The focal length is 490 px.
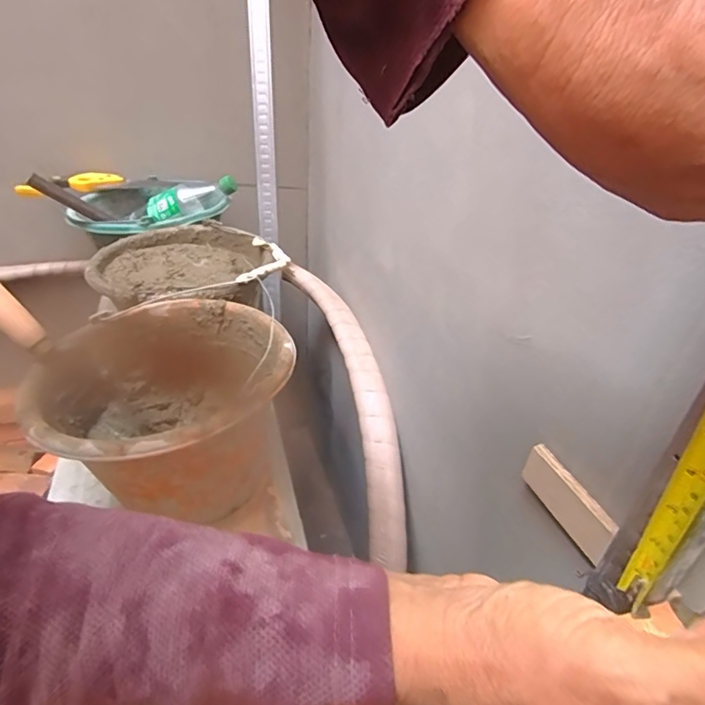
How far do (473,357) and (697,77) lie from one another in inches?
14.87

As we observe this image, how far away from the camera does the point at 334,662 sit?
16.8cm

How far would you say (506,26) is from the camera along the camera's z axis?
0.151 meters

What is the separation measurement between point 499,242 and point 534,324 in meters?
0.082

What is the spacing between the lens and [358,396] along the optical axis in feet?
2.475

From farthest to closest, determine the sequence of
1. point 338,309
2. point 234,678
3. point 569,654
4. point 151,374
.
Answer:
point 338,309 > point 151,374 > point 234,678 > point 569,654

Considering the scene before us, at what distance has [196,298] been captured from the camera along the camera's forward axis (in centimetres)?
59.0

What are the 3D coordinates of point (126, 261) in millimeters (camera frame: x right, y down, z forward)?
(-321, -129, 684)

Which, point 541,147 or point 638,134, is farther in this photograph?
point 541,147

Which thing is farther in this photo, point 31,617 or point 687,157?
point 31,617

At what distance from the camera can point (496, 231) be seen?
44.4cm

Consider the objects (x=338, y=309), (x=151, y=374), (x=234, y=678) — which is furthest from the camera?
(x=338, y=309)

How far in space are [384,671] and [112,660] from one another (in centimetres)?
9.8

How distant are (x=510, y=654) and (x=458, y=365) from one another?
0.400 metres

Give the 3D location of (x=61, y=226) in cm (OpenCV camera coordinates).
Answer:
(-58.2, -25.2, 96.1)

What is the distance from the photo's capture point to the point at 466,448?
1.747ft

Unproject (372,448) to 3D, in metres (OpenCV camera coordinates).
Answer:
(0.029, 0.140, 0.716)

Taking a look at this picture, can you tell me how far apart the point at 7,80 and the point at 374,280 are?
729 millimetres

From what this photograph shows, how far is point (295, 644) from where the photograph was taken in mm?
171

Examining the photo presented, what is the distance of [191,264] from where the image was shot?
27.75 inches

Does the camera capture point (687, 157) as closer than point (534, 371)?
Yes

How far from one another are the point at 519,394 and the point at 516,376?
1.6cm

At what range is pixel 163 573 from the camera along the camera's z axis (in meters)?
0.194
